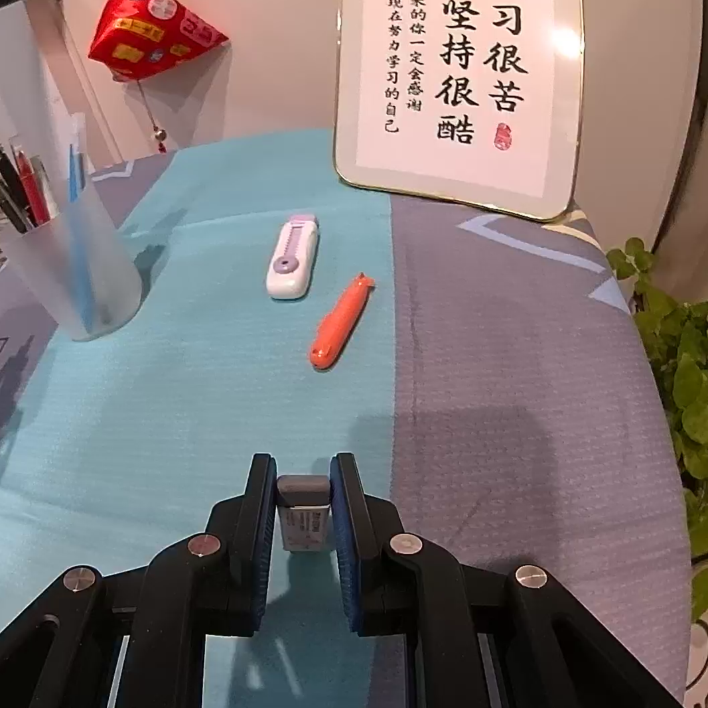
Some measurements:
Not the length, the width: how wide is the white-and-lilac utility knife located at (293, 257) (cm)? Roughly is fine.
around 3 cm
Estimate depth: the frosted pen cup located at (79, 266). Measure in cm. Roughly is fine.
around 23 cm
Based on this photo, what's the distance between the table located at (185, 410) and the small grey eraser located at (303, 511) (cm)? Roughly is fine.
around 12 cm
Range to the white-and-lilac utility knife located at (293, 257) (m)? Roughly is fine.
around 0.25 m
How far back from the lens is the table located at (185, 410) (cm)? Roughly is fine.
around 21 cm
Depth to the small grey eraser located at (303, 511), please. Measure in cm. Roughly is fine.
around 12 cm
